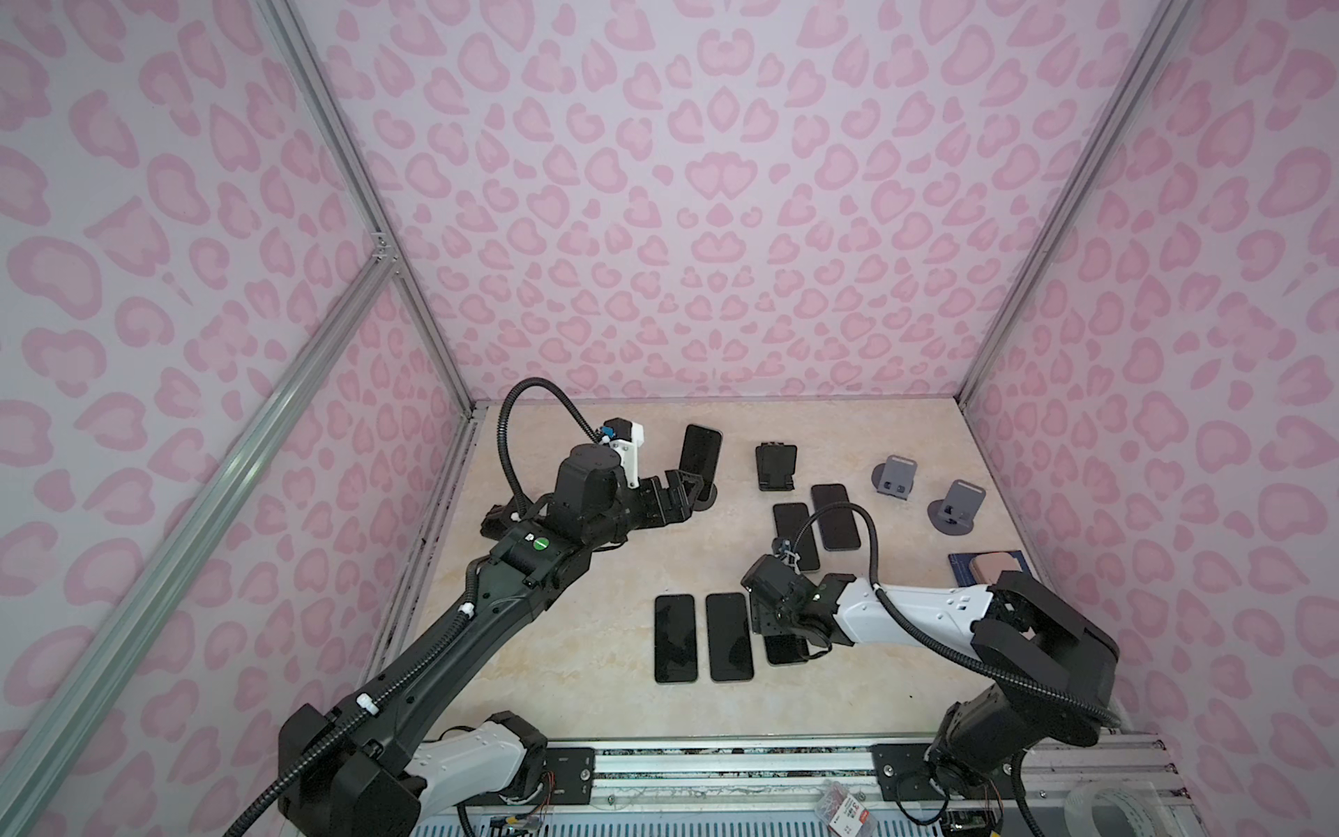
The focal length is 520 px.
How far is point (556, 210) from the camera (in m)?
0.92
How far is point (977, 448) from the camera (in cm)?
117.4
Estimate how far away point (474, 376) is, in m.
1.20
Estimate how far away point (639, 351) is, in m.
1.16
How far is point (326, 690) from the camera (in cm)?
79.9
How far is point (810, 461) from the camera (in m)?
1.12
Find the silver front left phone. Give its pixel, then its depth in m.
(824, 493), 1.054 m
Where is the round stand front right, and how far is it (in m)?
(956, 514), 0.978 m
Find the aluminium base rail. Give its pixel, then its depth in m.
(1064, 763), 0.763 m
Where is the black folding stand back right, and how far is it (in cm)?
(777, 452), 102.8 cm
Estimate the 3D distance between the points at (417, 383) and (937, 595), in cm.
100.8
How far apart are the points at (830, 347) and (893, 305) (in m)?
0.15
